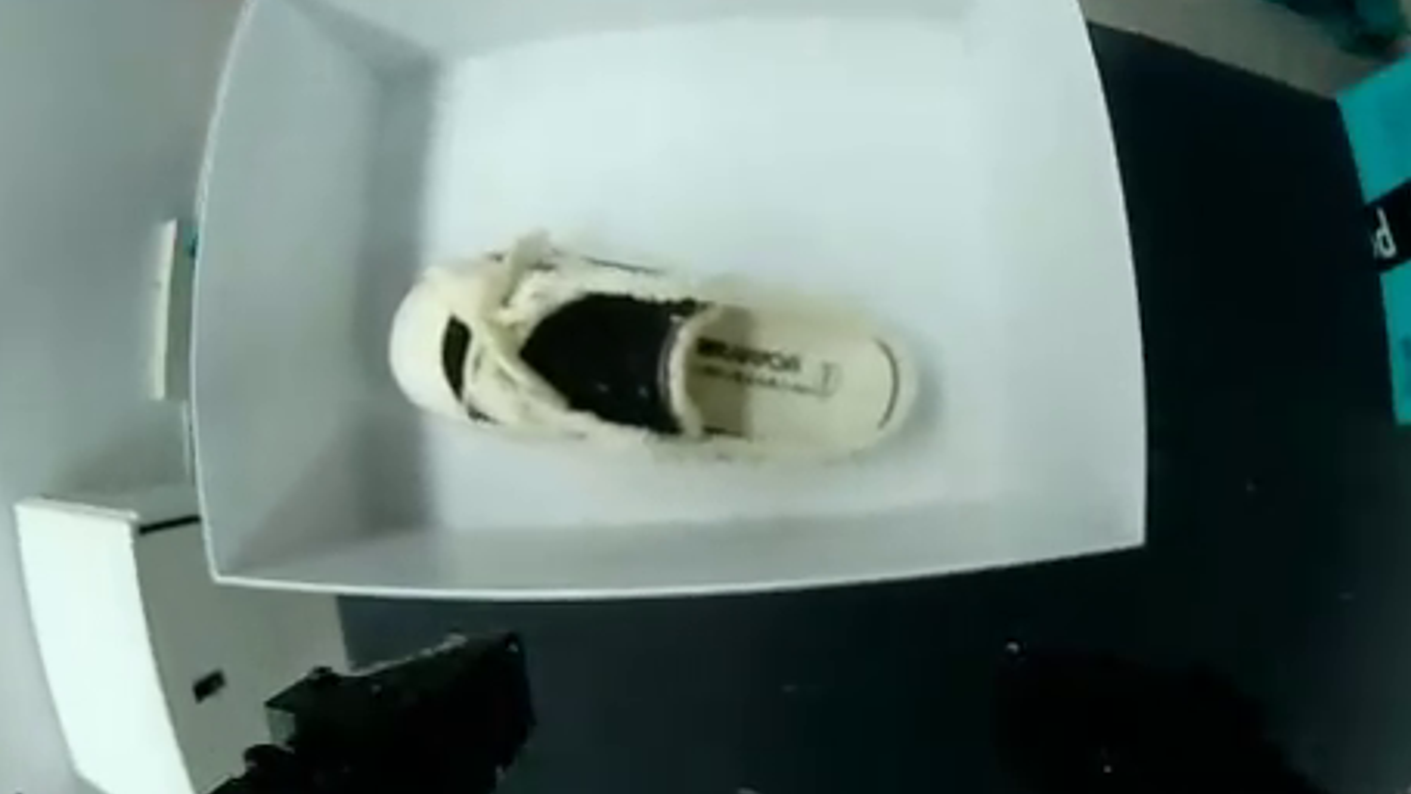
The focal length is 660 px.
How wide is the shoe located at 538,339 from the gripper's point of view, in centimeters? 7.1 cm.
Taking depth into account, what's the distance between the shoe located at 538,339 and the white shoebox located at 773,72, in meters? 0.205 m.
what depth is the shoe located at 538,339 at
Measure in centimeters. 27.7 cm.
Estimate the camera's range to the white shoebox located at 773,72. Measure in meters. 0.339 m.
